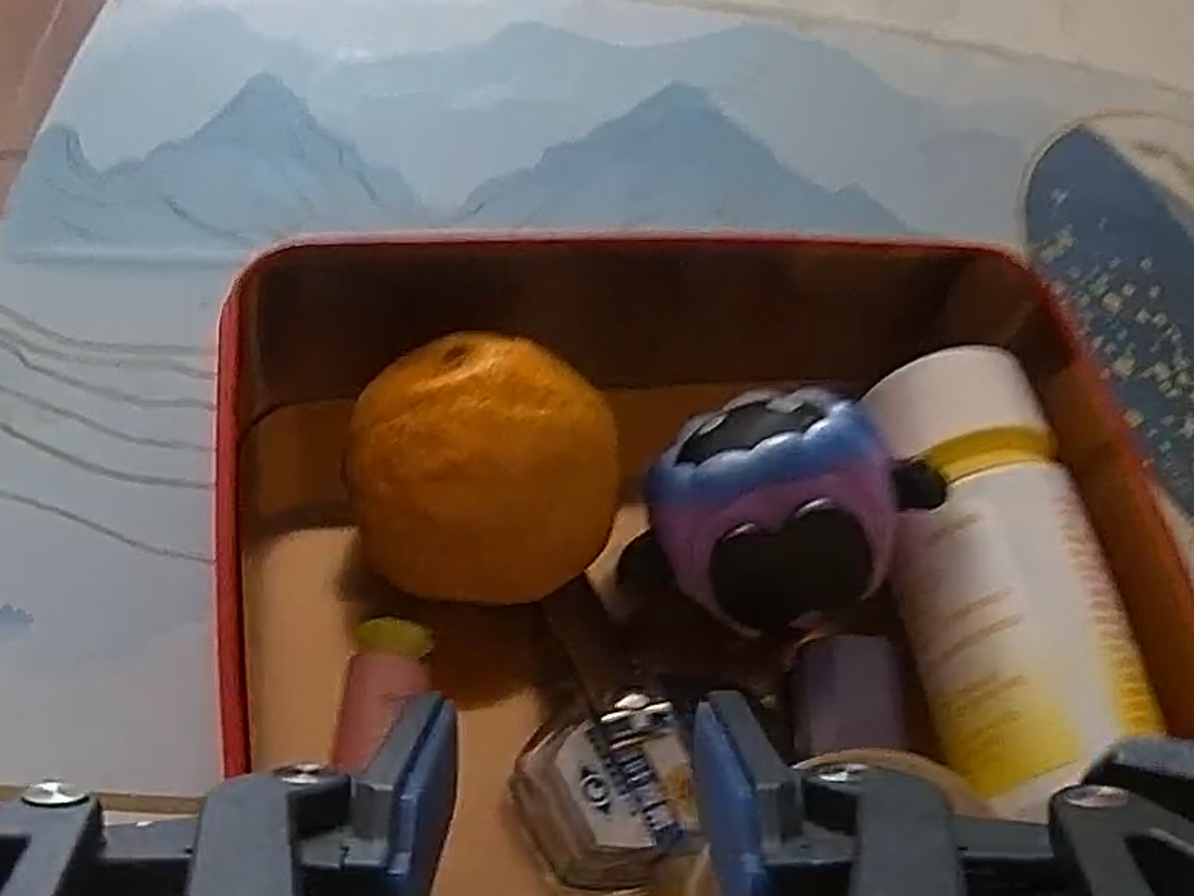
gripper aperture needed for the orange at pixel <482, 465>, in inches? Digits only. 2.0
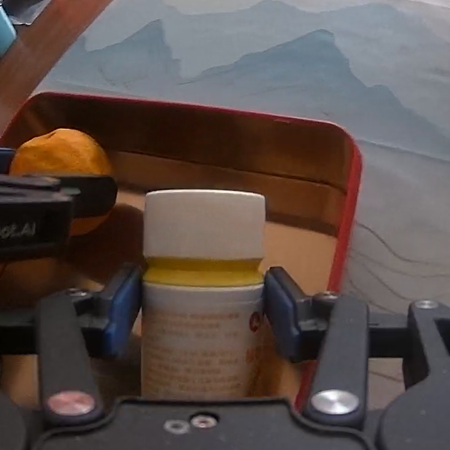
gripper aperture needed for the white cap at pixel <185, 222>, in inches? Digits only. 0.8
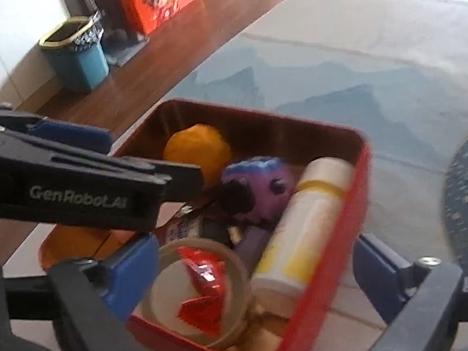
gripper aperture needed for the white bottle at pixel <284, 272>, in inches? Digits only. 1.3
